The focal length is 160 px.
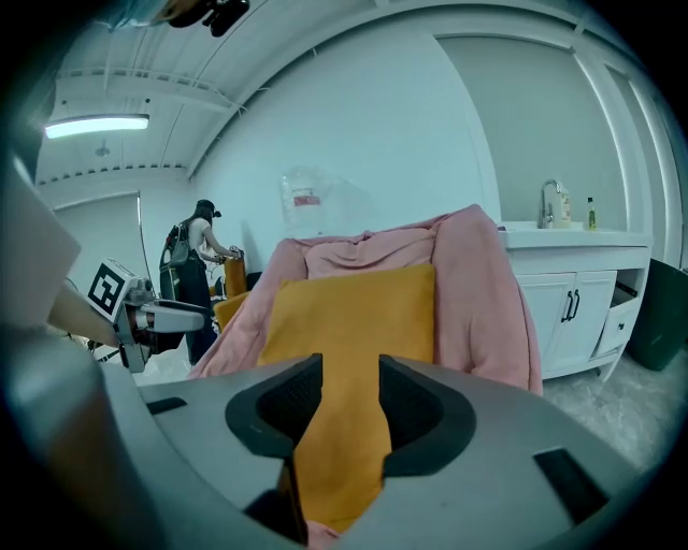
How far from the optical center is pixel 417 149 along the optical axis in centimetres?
78.6

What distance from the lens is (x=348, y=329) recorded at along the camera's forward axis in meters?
0.270

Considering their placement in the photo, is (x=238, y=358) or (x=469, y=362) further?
(x=238, y=358)

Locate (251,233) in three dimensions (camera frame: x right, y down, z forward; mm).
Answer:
(-1072, -467, 1642)

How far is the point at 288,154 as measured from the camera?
1.176m

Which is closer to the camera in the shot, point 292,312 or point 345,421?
point 345,421

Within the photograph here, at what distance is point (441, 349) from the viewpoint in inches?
9.06

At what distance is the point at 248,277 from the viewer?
1.766m

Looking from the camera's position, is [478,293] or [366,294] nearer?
[478,293]

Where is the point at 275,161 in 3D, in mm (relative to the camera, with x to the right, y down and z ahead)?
(-655, -1054, 1254)

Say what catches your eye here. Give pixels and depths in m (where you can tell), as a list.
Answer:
- person (199, 258)
- pillow (356, 313): 0.283 m

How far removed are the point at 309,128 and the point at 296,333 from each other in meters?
1.511

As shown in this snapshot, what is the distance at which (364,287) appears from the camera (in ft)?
1.017

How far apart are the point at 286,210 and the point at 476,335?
3.477ft

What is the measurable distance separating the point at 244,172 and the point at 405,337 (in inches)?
85.30

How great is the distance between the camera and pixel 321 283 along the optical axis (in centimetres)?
35.1

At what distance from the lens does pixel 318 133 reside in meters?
1.014

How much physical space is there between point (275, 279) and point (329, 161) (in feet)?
3.374
